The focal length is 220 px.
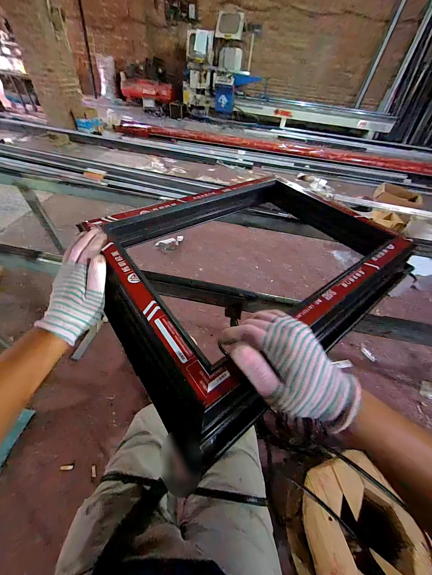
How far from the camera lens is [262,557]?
16.37 inches

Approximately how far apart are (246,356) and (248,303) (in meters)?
0.224

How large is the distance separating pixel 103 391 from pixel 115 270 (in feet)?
3.216

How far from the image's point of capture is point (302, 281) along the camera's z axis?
1.941 meters

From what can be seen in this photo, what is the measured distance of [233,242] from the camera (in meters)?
2.147

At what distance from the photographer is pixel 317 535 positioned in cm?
69.9

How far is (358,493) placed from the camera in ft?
2.583

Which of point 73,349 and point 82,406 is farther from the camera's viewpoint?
point 73,349

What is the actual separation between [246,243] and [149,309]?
1.965 metres

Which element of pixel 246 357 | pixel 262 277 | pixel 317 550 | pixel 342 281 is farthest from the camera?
pixel 262 277

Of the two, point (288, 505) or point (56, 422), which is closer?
point (288, 505)

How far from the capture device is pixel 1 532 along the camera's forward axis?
791mm

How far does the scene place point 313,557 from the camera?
2.237 ft

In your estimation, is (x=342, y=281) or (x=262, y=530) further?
(x=262, y=530)

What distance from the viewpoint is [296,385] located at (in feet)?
0.690

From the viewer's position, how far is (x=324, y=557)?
66.8 centimetres

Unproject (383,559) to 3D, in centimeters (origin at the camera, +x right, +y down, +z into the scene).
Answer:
(54.1, 88.1, 71.0)

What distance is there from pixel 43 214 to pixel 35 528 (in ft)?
3.837

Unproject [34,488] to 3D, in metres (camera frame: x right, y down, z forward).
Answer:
(-0.716, 0.792, 0.866)

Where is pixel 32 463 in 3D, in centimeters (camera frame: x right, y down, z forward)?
(-76.1, 73.0, 90.9)

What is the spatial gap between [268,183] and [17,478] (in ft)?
4.793

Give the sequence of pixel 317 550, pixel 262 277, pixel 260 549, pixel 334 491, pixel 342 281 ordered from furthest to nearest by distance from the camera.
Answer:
pixel 262 277 → pixel 334 491 → pixel 317 550 → pixel 260 549 → pixel 342 281

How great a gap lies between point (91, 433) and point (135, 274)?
102.7 centimetres
